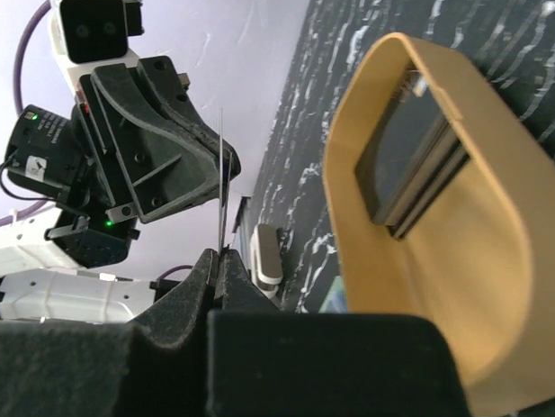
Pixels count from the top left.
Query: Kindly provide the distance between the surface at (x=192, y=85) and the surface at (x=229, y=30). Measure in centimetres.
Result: Around 11 cm.
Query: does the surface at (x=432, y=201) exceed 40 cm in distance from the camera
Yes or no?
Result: No
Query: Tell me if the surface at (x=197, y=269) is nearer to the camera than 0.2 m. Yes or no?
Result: Yes
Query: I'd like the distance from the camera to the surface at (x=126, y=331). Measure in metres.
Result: Depth: 0.04 m.
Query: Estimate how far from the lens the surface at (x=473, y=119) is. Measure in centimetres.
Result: Its depth is about 15 cm.
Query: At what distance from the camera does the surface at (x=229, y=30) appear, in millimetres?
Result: Estimated at 635 mm.
